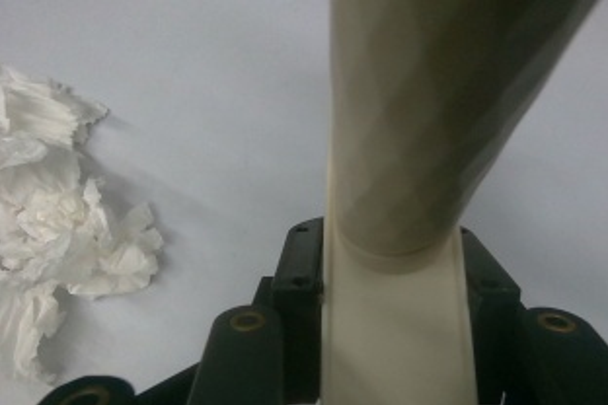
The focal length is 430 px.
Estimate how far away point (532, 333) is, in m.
0.069
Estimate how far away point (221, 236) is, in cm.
18.0
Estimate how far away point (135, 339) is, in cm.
16.3
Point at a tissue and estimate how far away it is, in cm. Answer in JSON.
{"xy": [24, 234], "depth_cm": 15.5}
